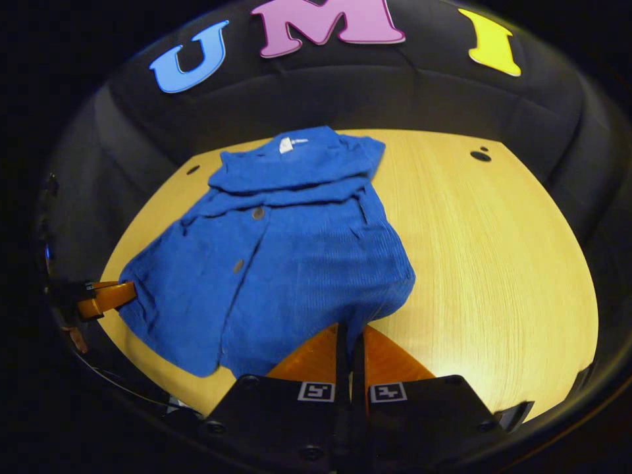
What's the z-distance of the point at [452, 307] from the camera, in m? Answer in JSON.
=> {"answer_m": 0.179}
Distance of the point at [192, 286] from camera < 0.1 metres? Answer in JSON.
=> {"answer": false}
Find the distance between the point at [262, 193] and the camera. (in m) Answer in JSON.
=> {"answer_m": 0.341}
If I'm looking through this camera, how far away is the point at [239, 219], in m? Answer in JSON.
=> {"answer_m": 0.324}
